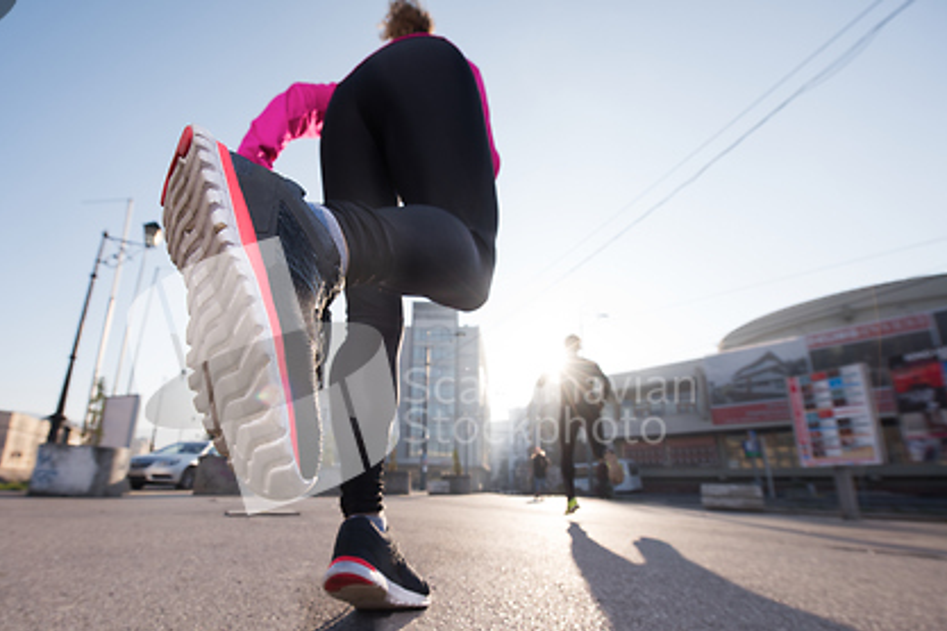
How far away does the black leggings at pixel (x=407, y=196) sit from the point where this was shot in cm? Number only.
=> 102
Tell me: the spot at (x=237, y=402) or the spot at (x=421, y=180), which is nearer the camera?
=> spot at (x=237, y=402)
What's the as-the-crow-flies distance from the spot at (x=237, y=402) to the black leggings at pixel (x=407, y=196) in cm? Number only.
=> 55
Give me the direct distance from the spot at (x=210, y=160) to the spot at (x=421, y=180). (in cm) Number only.
=> 42
